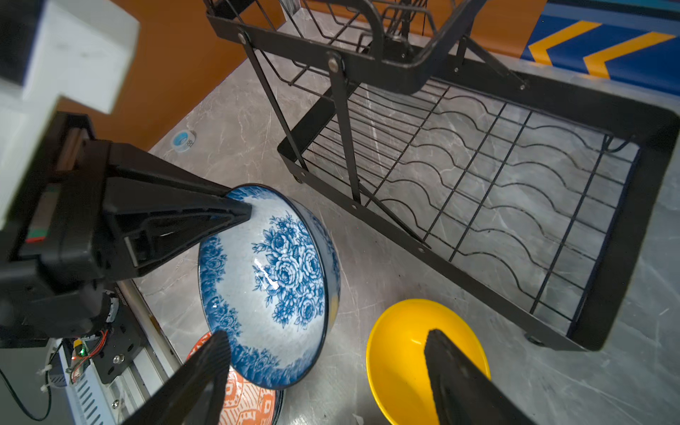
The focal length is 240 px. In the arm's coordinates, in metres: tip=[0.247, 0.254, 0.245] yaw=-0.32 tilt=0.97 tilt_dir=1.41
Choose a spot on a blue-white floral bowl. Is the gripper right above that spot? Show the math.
Blue-white floral bowl: pixel (267, 264)
Spot straight below the gripper: (368, 340)
Offset right in the picture ≈ -0.073 m
Offset up in the picture ≈ 0.054 m
Picture right, in the arm's axes = (cos(yaw), sin(yaw)) = (cos(-0.32), sin(-0.32)) = (0.949, -0.315)
Picture up, in the arm's axes = (-sin(yaw), cos(yaw)) = (0.315, 0.949)
Move = offset right × picture right + offset up × picture up = -0.073 × (0.949, -0.315) + 0.054 × (0.315, 0.949) = (-0.052, 0.074) m
Target = tip + move = (0.247, 0.254) + (-0.052, 0.074) = (0.195, 0.328) m
Length of the move = √((-0.052)² + 0.074²) = 0.090 m
Lined up (within 0.02 m)? 0.090 ≥ 0.02, so no
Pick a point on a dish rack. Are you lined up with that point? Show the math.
Dish rack: pixel (504, 170)
Spot straight below the gripper: (368, 340)
Offset right in the picture ≈ 0.207 m
Offset up in the picture ≈ 0.201 m
Picture right, in the arm's axes = (cos(yaw), sin(yaw)) = (cos(-0.32), sin(-0.32)) = (0.949, -0.315)
Picture up, in the arm's axes = (-sin(yaw), cos(yaw)) = (0.315, 0.949)
Move = offset right × picture right + offset up × picture up = 0.207 × (0.949, -0.315) + 0.201 × (0.315, 0.949) = (0.260, 0.126) m
Target = tip + move = (0.247, 0.254) + (0.260, 0.126) = (0.507, 0.380) m
Length of the move = √(0.260² + 0.126²) = 0.289 m
Lined up (within 0.02 m)? 0.289 ≥ 0.02, so no
